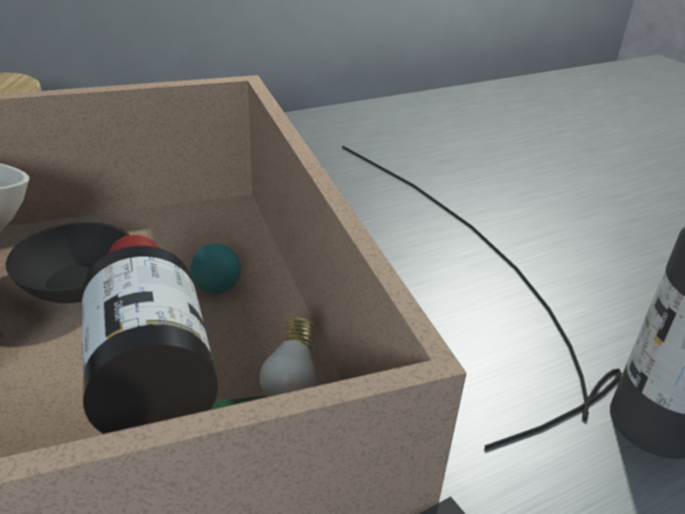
Distance of the point at <211, 98> from the lens? 583 mm
Which is nearest the camera out of the bowl at <60, 259> and the bottle at <143, 339>? The bottle
Estimate depth: the ball at <215, 268>. 493 mm
How much distance separates the camera from the bulb at <290, 361>? 382 mm
How far away does the point at <574, 503> sit from the point where this was shot? 377 mm
Could you check if the point at <244, 189> is closer to the camera than 900 mm? Yes
quick q: the point at <107, 96> farther from cam than the point at <25, 431>? Yes
Looking at this photo, what's the depth of the point at <165, 151>? 596 mm
